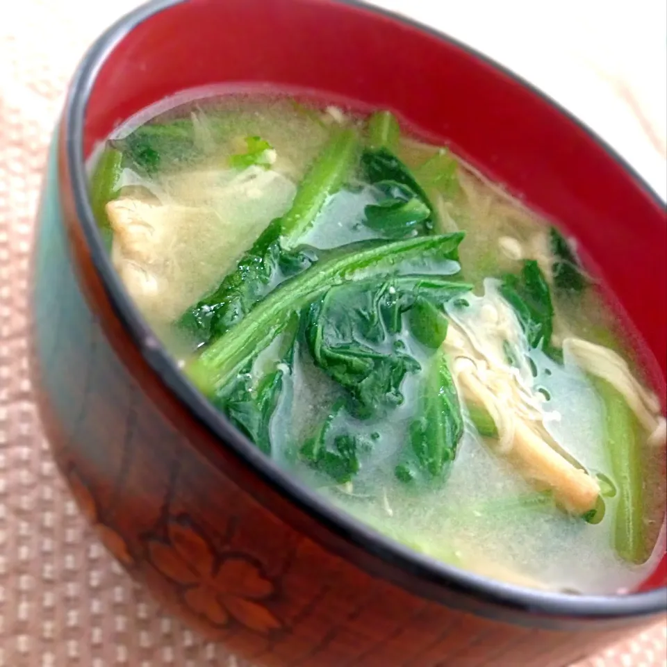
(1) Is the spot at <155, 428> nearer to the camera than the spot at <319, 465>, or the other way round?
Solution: the spot at <155, 428>
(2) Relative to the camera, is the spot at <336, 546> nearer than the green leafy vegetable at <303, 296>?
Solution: yes
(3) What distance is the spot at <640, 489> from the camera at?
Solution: 21.6 centimeters
